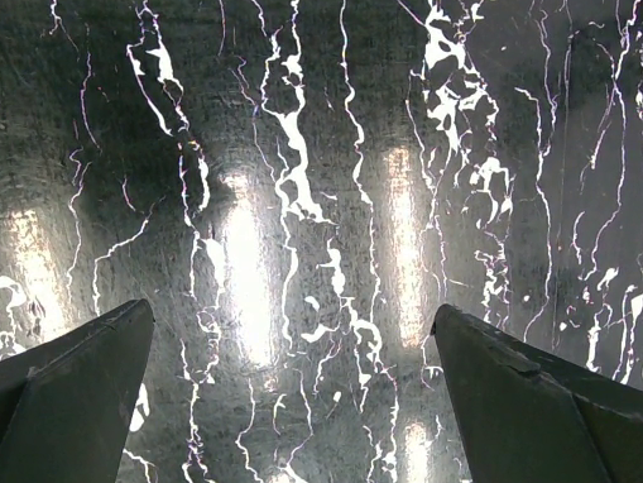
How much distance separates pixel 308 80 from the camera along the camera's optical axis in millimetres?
260

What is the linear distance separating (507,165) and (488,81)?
0.055 m

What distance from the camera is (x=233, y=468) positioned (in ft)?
0.970

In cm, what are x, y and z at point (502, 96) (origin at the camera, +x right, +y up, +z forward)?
(11.2, 9.0, 31.0)

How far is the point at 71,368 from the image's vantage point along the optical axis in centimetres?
9.5

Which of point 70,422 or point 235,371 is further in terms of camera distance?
point 235,371

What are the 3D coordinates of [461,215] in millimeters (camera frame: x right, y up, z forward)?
(89, 16, 319)

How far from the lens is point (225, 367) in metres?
0.279

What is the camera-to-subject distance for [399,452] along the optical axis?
0.345 meters

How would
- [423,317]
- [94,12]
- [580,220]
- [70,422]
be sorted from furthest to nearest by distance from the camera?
[580,220] → [423,317] → [94,12] → [70,422]

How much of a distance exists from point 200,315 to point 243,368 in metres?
0.043

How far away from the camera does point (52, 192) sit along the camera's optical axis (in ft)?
0.736

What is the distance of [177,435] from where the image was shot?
276 millimetres

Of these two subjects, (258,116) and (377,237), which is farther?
(377,237)

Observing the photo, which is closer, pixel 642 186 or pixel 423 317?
pixel 423 317

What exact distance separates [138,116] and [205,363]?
5.37 inches

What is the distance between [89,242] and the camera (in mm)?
235

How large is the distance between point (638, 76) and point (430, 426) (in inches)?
11.26

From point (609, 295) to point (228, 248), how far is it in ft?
1.008

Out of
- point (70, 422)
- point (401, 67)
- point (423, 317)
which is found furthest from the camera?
point (423, 317)

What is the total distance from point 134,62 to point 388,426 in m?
0.271

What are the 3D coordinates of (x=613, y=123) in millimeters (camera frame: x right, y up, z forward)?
(205, 83, 353)

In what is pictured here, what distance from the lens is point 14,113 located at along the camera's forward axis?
0.211m
